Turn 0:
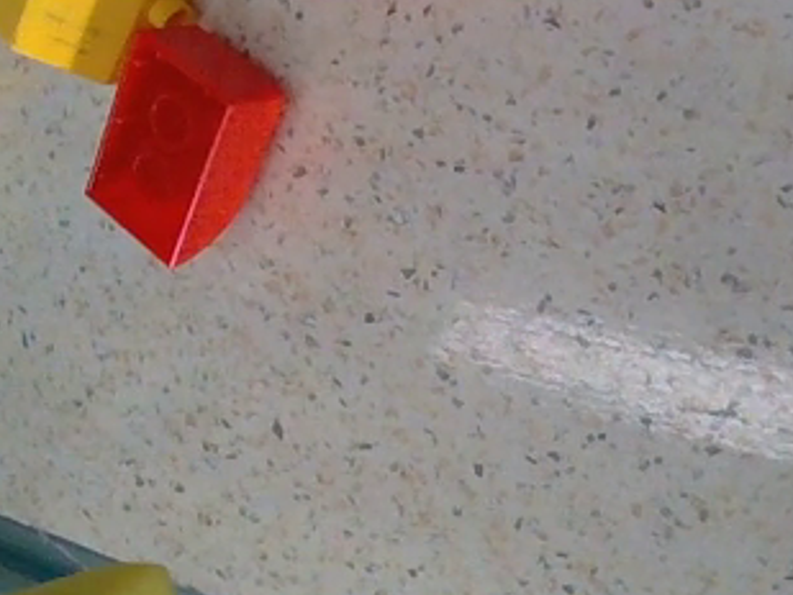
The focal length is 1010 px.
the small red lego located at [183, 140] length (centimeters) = 5.2
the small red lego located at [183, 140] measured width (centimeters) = 3.7
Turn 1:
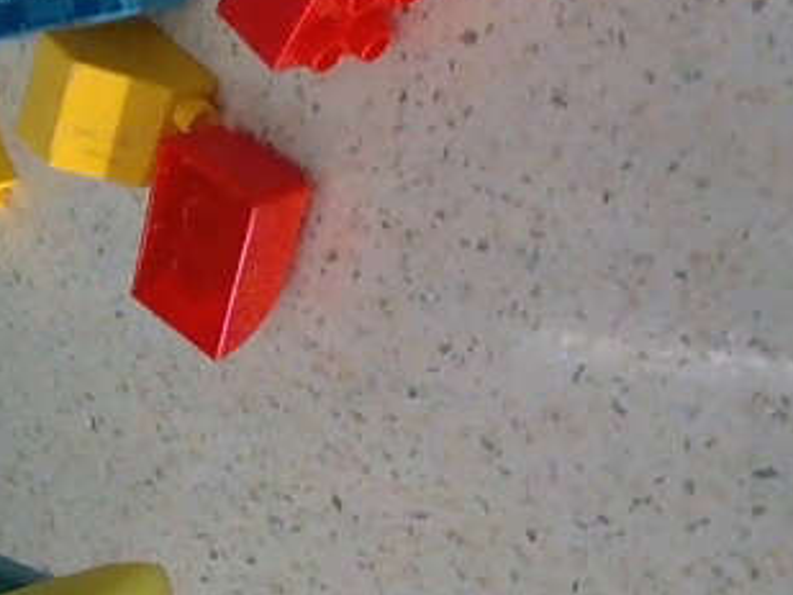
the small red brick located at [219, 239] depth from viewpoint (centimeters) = 23.7
